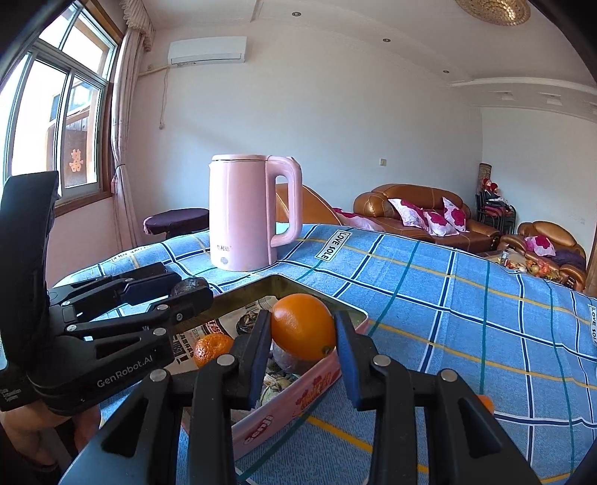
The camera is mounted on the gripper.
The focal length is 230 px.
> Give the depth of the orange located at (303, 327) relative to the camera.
From the lens, the orange located at (303, 327) is about 4.2 in away.
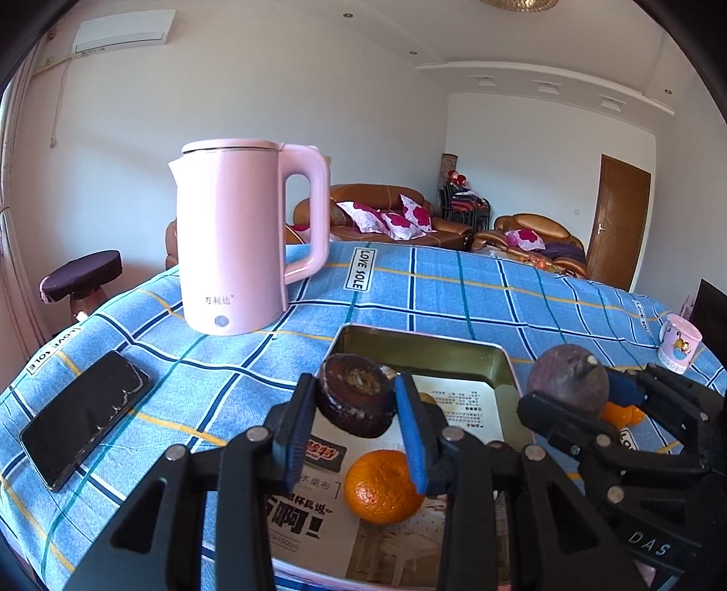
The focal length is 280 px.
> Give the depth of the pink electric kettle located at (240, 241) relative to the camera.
From the lens, the pink electric kettle located at (240, 241) is about 10.5 in away.
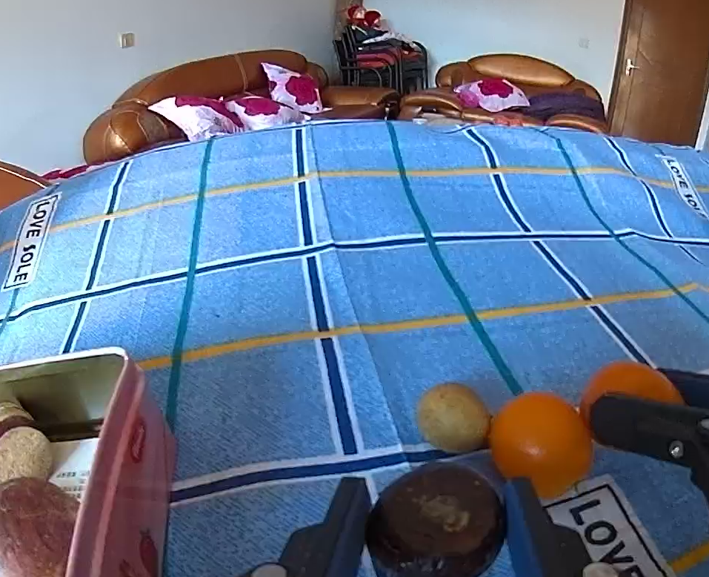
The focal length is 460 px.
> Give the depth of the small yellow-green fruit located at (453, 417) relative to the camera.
From the lens, the small yellow-green fruit located at (453, 417) is about 6.1 in away.
